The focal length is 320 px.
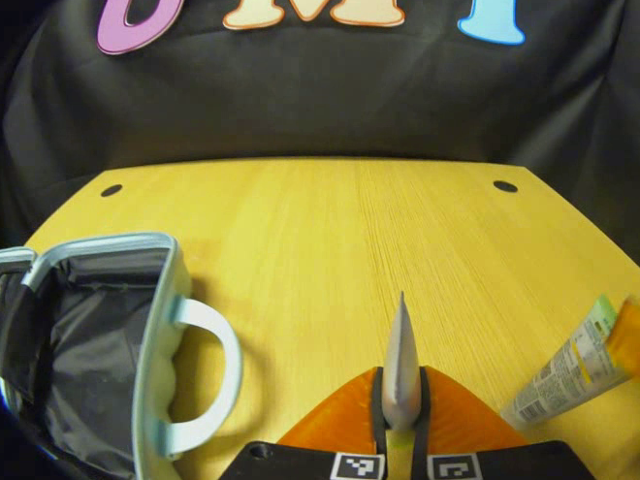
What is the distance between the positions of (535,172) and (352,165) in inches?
18.59

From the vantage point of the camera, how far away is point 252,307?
0.989ft

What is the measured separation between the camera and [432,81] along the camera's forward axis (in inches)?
20.01

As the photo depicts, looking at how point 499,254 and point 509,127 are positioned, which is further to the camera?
point 509,127

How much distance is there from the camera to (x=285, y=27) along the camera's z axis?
1.464 feet

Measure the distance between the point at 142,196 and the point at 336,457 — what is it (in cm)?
60.0

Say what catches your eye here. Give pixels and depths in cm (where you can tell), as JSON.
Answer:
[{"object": "small pale blue suitcase", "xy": [159, 341], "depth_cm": 21.1}, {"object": "silvery tube", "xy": [400, 352]}, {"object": "yellow wooden table", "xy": [358, 226], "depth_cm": 41.3}]

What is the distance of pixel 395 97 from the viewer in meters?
0.537

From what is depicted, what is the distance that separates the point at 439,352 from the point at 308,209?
293mm

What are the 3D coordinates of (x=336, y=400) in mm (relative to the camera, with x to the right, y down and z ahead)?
(2, 68, 103)

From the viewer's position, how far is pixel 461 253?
0.354 metres

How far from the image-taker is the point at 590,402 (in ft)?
0.521

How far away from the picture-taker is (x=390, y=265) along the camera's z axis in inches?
13.53

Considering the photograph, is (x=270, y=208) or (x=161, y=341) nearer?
(x=161, y=341)

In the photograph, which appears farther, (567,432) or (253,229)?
(253,229)

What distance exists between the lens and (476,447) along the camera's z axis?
0.064m

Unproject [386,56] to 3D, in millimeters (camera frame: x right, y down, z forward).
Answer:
(98, -391, 481)

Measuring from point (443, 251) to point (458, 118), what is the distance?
38.1cm
